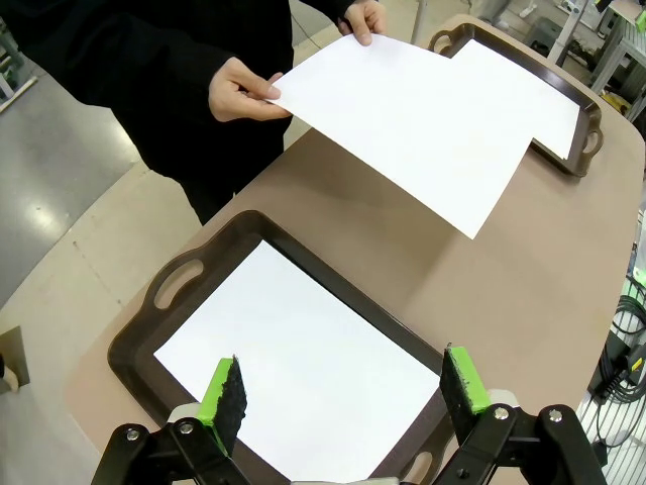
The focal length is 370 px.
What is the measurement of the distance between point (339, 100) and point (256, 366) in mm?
328

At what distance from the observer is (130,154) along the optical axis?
164.5 centimetres

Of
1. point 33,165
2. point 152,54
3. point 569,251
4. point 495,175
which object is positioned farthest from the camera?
point 33,165

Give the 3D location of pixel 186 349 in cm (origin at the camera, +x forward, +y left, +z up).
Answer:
(43.0, 17.2, -12.8)

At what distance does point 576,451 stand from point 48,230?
200.5 cm

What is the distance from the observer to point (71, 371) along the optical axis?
1184 millimetres

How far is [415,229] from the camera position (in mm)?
509

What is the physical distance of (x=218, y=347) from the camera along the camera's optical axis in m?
0.433

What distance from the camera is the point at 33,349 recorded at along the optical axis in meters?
1.204

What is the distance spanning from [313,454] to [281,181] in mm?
376

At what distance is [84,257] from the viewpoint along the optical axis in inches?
55.30

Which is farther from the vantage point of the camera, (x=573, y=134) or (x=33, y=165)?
(x=33, y=165)

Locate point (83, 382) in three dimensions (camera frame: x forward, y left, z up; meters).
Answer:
(0.407, 0.332, -0.187)

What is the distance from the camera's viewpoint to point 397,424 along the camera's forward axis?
402mm

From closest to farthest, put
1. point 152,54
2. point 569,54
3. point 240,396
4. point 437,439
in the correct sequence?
point 240,396 → point 152,54 → point 437,439 → point 569,54

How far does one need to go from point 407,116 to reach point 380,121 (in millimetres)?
32

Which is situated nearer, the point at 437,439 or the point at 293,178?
the point at 437,439

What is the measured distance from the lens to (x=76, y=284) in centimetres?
134.7

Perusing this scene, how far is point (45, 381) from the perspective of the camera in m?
1.152

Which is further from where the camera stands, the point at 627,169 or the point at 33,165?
the point at 33,165

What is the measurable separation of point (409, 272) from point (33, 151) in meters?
2.315

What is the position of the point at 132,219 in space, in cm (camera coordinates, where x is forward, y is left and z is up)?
(148.6, 84.9, 12.4)

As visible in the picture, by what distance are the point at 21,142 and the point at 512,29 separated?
339.3 centimetres
